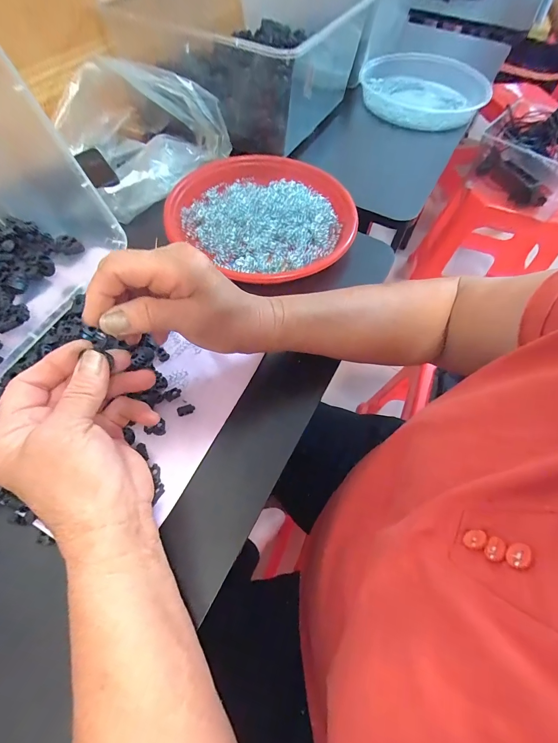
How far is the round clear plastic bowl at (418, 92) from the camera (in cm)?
61.7
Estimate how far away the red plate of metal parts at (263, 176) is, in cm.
42.5
